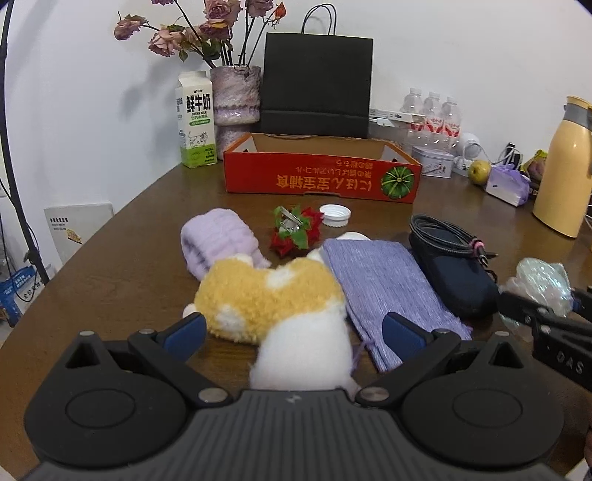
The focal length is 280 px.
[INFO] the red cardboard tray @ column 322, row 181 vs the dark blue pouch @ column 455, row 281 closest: The dark blue pouch.
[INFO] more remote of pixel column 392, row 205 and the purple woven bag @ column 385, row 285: Pixel column 392, row 205.
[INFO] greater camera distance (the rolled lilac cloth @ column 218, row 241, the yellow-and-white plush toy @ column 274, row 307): The rolled lilac cloth.
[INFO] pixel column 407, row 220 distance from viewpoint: 388 mm.
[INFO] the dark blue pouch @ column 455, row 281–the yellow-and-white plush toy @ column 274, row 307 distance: 168 mm.
